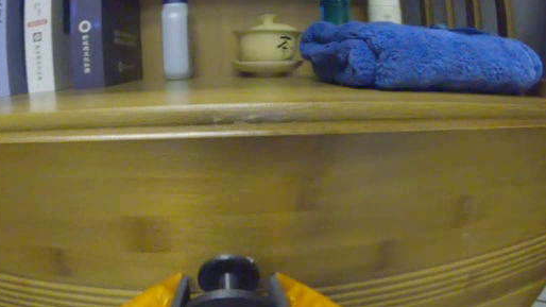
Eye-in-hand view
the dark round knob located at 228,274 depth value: 14 centimetres.
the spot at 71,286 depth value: 14 centimetres.
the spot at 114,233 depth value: 14 centimetres.
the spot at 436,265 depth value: 17 centimetres.
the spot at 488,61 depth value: 21 centimetres.
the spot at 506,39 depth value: 22 centimetres.
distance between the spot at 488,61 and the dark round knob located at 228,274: 23 centimetres.
